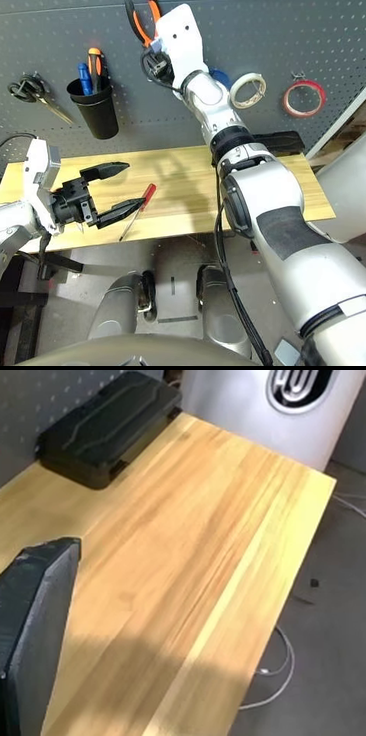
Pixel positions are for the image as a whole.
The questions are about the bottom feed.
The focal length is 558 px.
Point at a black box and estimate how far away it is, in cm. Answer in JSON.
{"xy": [104, 432], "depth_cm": 57.2}
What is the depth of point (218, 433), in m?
0.70
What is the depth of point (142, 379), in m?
0.66
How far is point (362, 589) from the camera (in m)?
1.44
